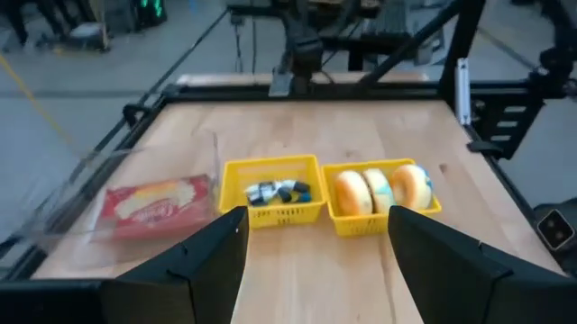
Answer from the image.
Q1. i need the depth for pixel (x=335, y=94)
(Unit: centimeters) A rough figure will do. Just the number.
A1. 75

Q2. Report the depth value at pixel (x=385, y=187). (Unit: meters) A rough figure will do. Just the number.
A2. 0.42

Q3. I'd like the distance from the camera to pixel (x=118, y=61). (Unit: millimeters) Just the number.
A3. 3549

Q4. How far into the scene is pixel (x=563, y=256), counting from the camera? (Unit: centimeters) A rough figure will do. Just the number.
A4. 38

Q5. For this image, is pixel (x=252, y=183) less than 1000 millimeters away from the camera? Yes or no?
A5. yes

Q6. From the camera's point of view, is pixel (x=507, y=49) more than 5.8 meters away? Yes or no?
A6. no

